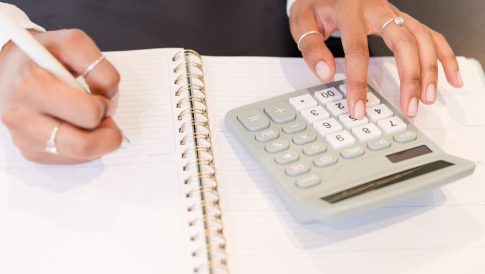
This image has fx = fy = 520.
- What does the large calculator key located at column 253, row 120 measure across?
- 0.015 m.
- Compute the real length of the gray calculator located at column 339, row 152.
- 0.153 m.
- how long is the large calculator key located at column 253, row 120 actually, not in the image
- 0.022 m.
- real length of the calculator keypad located at column 325, row 128?
- 0.108 m.
- Longest visible extent of the ring with gemstone located at column 52, row 140?
- 0.018 m.
